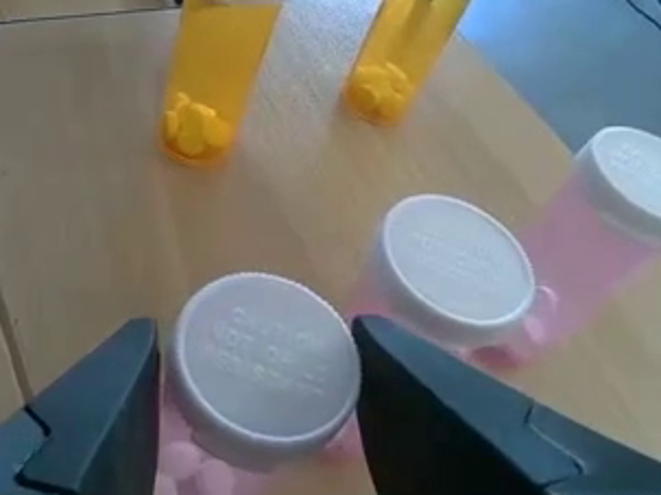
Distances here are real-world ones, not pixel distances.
(1) how far between the spot at (66, 166) and the spot at (515, 44)
No need to be exact.
Solution: about 237 cm
(2) Work out whether the spot at (347, 51) or the spot at (515, 44) is the more distant one.
Solution: the spot at (515, 44)
(3) Say how far the spot at (260, 264) is from the spot at (607, 123). No need to be exact.
Solution: about 226 cm
(4) what is distance between the spot at (162, 158) and the spot at (406, 310)
No need to be exact.
Solution: about 11 cm
